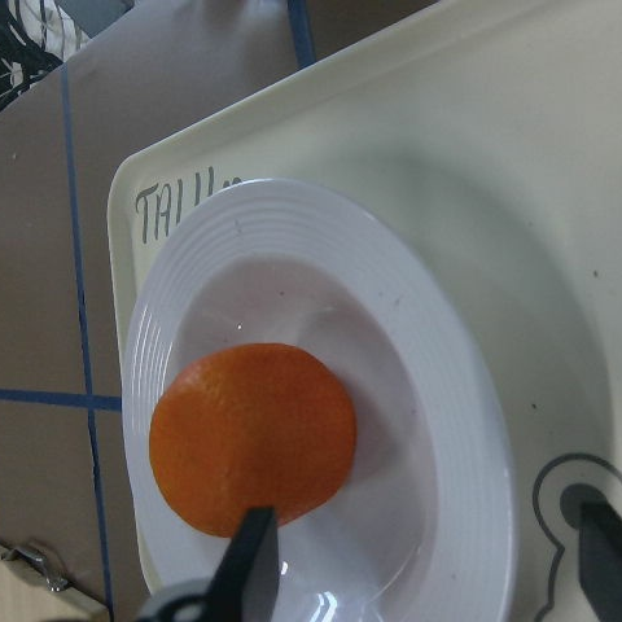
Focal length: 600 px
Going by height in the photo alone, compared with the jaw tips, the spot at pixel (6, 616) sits lower.
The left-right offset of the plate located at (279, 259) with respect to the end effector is 53 mm left.
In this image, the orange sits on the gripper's left.
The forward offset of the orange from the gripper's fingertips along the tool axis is 57 mm.
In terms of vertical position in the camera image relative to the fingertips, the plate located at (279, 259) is further up.
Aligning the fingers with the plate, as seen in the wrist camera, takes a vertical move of 72 mm up.
